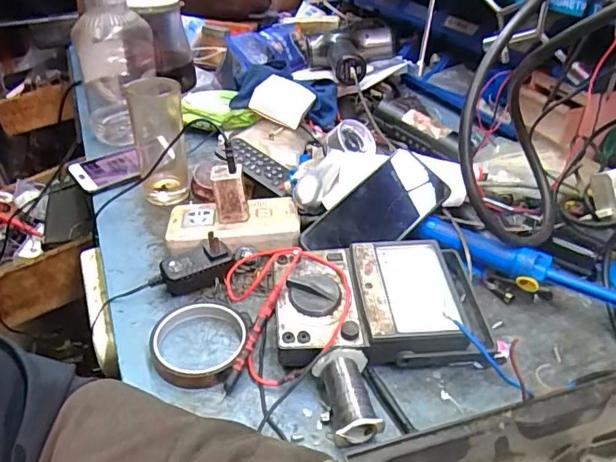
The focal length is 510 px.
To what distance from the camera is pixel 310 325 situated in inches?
17.55

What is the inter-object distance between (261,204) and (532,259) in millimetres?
292

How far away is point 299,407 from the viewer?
424 mm

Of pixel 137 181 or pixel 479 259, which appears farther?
pixel 137 181

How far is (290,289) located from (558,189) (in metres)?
0.360

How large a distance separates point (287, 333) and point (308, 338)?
0.018 metres

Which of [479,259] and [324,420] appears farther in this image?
[479,259]

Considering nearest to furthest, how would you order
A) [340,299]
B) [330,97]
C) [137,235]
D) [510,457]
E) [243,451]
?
[243,451] < [510,457] < [340,299] < [137,235] < [330,97]

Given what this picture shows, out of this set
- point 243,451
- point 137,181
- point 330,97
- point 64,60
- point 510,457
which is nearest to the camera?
point 243,451

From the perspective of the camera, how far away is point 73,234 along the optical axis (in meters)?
0.765

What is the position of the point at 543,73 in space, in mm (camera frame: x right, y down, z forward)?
(323, -217, 701)

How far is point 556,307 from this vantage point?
0.527 m

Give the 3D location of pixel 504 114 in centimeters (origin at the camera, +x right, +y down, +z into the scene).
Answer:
(30.8, -18.3, 80.2)

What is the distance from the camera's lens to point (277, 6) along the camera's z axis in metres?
1.287

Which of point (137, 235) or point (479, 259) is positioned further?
point (137, 235)

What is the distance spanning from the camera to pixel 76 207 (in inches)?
29.90

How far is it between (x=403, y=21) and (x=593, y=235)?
58.0 cm

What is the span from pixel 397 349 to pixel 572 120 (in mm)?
444

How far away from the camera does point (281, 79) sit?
0.796m

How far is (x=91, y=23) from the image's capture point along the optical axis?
0.692 metres

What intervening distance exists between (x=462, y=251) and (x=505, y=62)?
317 millimetres

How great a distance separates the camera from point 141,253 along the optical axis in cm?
58.1

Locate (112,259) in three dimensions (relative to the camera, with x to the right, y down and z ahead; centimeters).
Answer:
(-22.0, 3.2, 56.7)
